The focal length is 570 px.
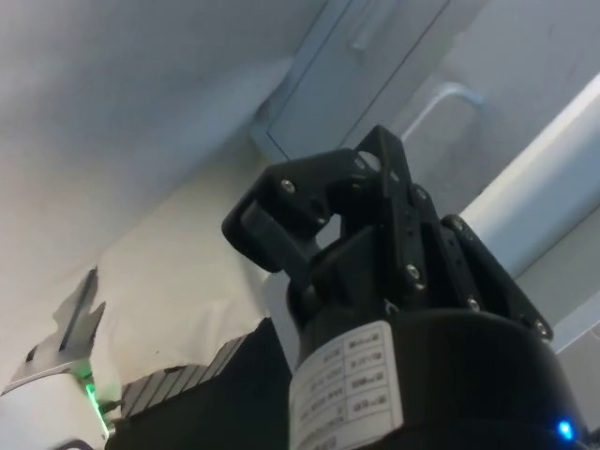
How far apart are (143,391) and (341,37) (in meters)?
0.748

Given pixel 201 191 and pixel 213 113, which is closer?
pixel 213 113

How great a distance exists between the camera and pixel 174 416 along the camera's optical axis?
1142mm

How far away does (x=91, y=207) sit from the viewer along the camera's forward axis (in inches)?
20.51

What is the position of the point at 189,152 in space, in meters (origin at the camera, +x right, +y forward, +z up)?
(-0.105, 0.532, 0.077)

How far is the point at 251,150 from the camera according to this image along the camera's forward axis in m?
0.626

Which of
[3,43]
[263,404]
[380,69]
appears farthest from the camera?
[263,404]

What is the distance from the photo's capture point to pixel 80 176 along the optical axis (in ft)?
1.591

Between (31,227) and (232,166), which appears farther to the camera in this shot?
(232,166)

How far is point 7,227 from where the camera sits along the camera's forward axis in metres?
0.480

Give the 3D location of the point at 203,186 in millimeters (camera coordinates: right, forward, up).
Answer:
(-107, 620, 53)

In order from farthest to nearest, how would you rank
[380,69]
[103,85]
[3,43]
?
1. [380,69]
2. [103,85]
3. [3,43]

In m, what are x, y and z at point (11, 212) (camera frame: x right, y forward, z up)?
(-0.237, 0.471, 0.019)

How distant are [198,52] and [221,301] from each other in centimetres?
50.9

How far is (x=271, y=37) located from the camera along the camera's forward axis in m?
0.497

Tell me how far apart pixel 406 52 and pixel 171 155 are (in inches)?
8.93

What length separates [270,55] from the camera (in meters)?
0.513

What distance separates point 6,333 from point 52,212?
174 millimetres

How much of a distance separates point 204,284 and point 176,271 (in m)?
0.090

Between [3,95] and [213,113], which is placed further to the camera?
[213,113]

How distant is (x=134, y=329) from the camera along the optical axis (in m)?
0.790

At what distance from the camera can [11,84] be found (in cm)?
38.1

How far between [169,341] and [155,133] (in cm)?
48.2
